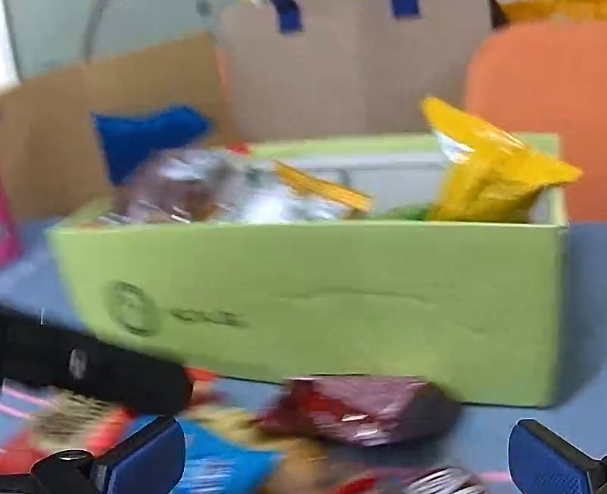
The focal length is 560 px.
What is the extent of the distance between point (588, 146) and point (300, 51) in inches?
17.83

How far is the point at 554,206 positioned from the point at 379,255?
0.253 feet

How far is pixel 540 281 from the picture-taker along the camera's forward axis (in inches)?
8.23

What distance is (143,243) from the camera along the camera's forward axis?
0.291 metres

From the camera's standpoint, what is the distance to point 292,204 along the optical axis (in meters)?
0.312

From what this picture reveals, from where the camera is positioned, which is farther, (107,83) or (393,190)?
(107,83)

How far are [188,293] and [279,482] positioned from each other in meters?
0.124

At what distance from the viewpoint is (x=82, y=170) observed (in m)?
0.647

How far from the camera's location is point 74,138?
2.076 ft

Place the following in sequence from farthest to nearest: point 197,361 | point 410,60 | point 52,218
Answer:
point 410,60
point 52,218
point 197,361

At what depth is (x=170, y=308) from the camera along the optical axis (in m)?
0.303

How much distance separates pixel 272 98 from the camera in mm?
887

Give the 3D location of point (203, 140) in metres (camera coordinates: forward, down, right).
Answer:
(0.841, -0.162, -0.151)

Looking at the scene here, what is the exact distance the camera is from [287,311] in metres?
0.270

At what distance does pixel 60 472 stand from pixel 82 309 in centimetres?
27.4

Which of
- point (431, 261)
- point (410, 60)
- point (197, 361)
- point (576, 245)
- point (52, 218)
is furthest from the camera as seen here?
point (410, 60)

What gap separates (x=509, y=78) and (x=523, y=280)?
0.517 meters

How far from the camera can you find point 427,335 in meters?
0.242

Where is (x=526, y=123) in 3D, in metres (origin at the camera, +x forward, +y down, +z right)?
(0.642, -0.155, 0.268)

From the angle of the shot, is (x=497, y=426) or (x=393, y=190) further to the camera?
(x=393, y=190)

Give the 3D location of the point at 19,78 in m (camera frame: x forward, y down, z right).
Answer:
(1.550, -0.534, -0.888)

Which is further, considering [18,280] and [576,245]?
[18,280]

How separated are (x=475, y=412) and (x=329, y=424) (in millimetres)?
78
